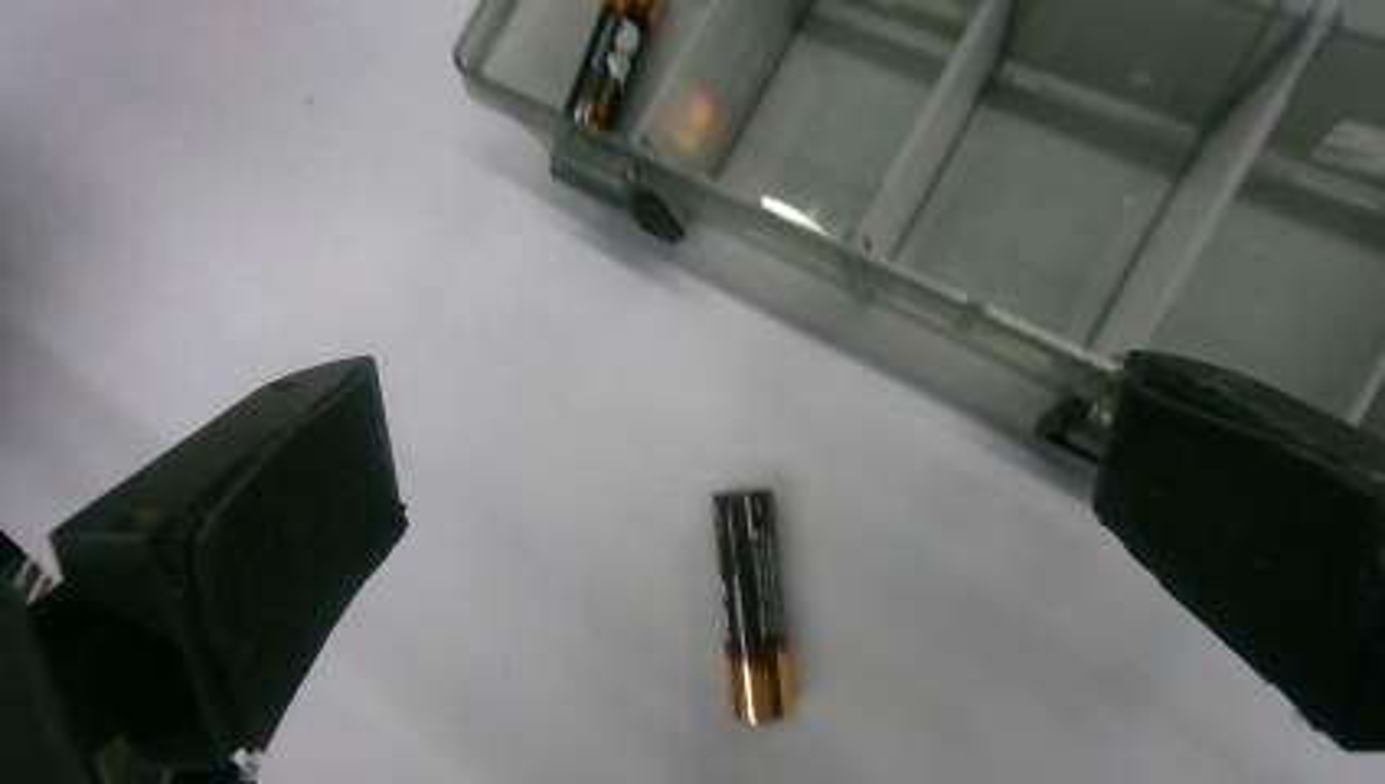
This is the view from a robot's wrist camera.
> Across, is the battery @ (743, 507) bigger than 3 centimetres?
No
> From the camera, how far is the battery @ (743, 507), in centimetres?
~15.5 centimetres
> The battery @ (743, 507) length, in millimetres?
~50 millimetres
